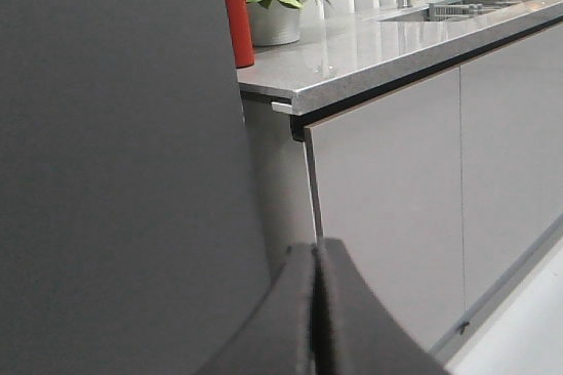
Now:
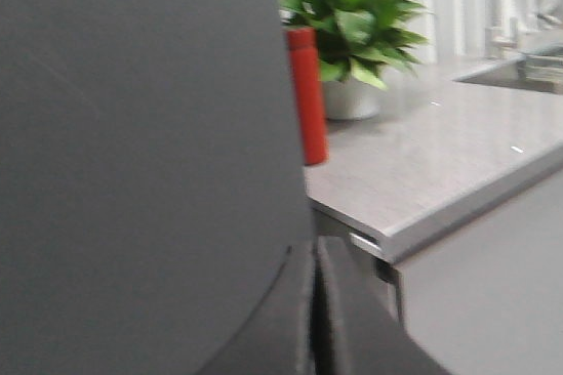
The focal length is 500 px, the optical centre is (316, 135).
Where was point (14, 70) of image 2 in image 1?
out of view
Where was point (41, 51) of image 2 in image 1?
out of view
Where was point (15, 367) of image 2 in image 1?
out of view
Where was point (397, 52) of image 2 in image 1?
out of view
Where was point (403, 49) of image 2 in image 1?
out of view
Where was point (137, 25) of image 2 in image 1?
out of view
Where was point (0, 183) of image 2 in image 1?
out of view
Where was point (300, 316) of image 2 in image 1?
on the gripper
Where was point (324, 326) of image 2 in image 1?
on the gripper
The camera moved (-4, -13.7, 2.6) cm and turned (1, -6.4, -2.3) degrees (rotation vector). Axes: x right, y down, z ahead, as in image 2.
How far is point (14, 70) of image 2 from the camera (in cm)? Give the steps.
Match in image 1: out of view, so can't triangulate
Estimated depth ≈ 35.6 cm
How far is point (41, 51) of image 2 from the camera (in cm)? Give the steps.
Match in image 1: out of view, so can't triangulate
Estimated depth ≈ 36.4 cm
